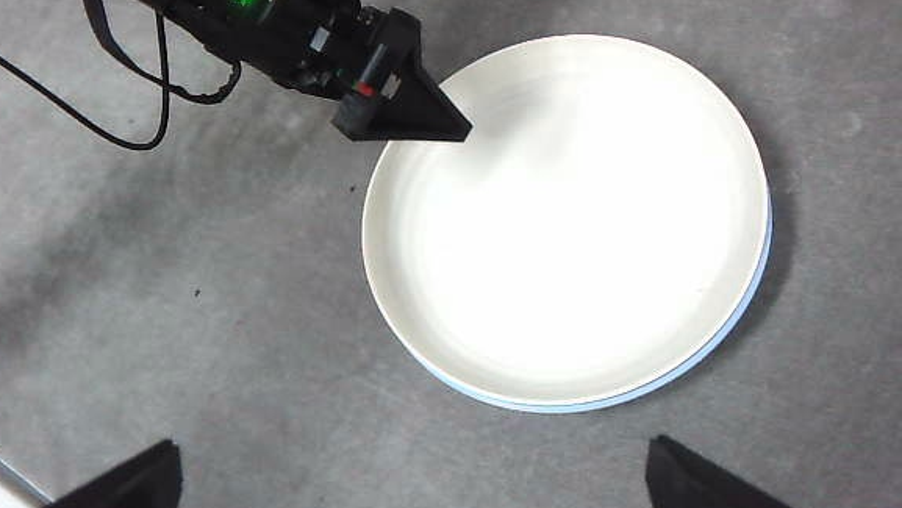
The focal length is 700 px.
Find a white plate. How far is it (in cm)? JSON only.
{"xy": [560, 261], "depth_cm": 37.7}
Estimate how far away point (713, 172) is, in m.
0.358
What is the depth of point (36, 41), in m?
0.640
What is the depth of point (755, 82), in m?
0.384
